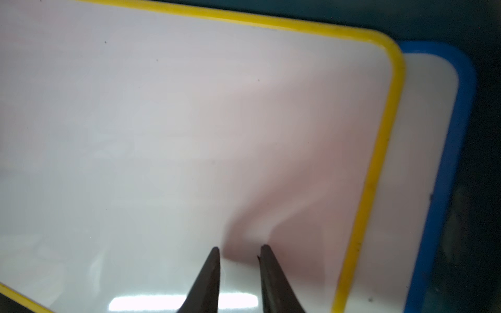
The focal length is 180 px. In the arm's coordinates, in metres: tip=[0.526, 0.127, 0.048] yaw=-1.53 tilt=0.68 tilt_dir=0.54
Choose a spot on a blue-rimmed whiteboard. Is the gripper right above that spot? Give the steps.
Blue-rimmed whiteboard: pixel (415, 189)
Going straight down, the gripper lands at: (247, 252)
Gap right in the image ≈ 0.082 m
Gap up in the image ≈ 0.035 m
Image right, in the arm's axes = (cos(yaw), sin(yaw)) = (cos(-1.53), sin(-1.53)) = (0.041, -0.999)
Image up, in the arm's axes = (-sin(yaw), cos(yaw)) = (0.999, 0.041)
Move = gap right * image right + gap up * image up = 0.082 * (0.041, -0.999) + 0.035 * (0.999, 0.041) = (0.038, -0.080) m
Target = tip + move = (0.526, 0.127) + (0.038, -0.080) = (0.564, 0.047) m
Length of the move = sqrt(0.038^2 + (-0.080)^2) = 0.089 m
Lined up (within 0.02 m)? 0.089 >= 0.02, so no
